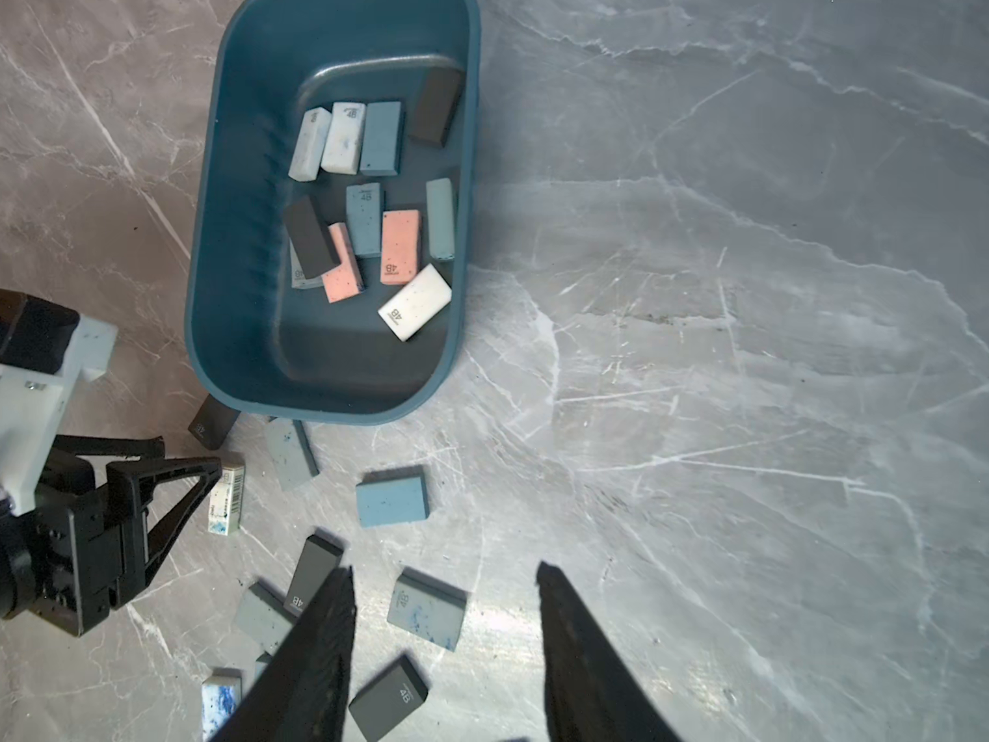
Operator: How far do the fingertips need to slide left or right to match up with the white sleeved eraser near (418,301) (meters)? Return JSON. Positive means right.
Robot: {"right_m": -0.019}
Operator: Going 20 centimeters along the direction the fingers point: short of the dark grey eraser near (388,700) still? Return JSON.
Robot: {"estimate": false}
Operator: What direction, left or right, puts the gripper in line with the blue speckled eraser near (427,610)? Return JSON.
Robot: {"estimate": "left"}
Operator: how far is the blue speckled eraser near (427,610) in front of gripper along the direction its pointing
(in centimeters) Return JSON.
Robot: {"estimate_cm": 10.5}
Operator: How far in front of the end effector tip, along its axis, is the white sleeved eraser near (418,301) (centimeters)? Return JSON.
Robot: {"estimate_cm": 19.3}
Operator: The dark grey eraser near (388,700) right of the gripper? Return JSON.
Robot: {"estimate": false}
